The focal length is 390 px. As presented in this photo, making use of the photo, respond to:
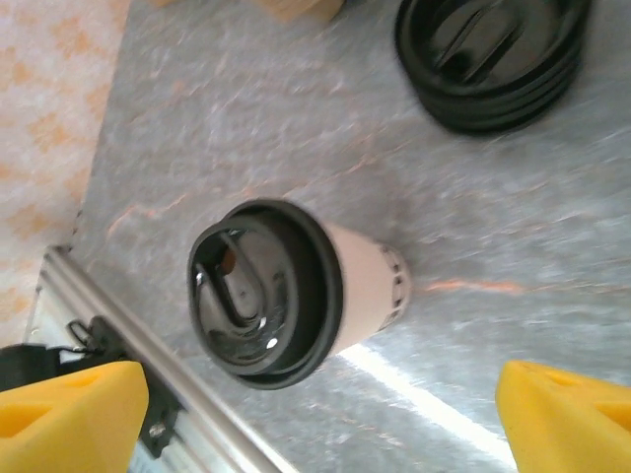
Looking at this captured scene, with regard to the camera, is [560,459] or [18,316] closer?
[560,459]

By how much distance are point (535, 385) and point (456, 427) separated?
0.18 m

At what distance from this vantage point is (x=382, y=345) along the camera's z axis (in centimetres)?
26.4

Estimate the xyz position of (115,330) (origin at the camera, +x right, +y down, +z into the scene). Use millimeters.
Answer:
(-246, 118, 463)

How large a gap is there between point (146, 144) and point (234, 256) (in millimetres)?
356

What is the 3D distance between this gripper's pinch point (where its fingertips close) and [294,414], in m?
0.24

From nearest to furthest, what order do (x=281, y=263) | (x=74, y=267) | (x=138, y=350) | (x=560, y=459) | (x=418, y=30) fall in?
(x=560, y=459) → (x=281, y=263) → (x=418, y=30) → (x=138, y=350) → (x=74, y=267)

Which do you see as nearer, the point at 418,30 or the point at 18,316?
the point at 418,30

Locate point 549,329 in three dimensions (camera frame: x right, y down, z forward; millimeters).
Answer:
(125, 52, 207)

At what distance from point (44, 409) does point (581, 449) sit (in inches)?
3.71

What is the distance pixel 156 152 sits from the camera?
1.491 ft

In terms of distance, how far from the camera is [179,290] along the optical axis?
0.41 m

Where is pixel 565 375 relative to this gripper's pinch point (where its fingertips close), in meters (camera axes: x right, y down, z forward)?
(0.052, -0.005, -0.012)

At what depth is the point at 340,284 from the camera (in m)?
0.16

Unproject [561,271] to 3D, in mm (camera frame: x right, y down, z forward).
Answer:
(130, 21, 206)

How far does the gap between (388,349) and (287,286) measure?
0.435 ft

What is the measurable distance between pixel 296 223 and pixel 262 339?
5.2 cm

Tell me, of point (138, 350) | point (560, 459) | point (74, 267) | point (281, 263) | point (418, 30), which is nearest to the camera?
point (560, 459)

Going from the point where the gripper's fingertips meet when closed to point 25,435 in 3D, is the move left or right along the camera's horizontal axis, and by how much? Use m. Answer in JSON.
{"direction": "left", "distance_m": 0.046}

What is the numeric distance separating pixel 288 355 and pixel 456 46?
17.6cm

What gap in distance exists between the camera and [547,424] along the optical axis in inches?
2.92

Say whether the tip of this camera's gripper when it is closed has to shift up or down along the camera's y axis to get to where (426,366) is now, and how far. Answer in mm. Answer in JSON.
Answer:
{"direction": "down", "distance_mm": 49}

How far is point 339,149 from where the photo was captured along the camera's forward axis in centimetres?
29.8

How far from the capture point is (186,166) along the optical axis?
1.362ft

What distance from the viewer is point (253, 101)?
361 millimetres

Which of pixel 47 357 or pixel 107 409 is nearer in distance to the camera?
pixel 107 409

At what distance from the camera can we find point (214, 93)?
0.40 meters
